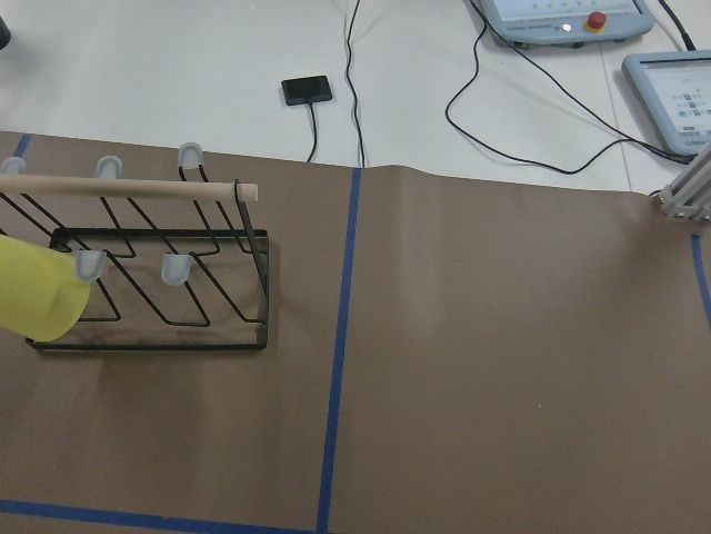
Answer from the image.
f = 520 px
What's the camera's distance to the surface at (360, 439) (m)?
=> 0.481 m from the camera.
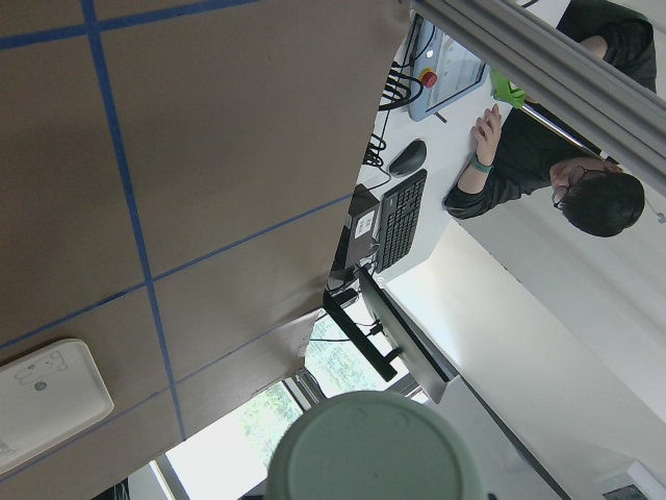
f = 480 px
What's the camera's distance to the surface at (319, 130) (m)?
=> 0.713 m from the camera.
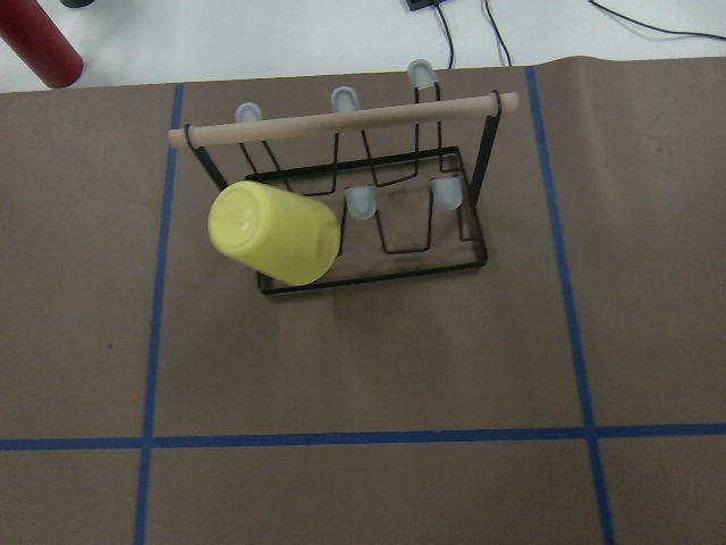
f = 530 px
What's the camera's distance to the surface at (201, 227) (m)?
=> 0.536 m from the camera.
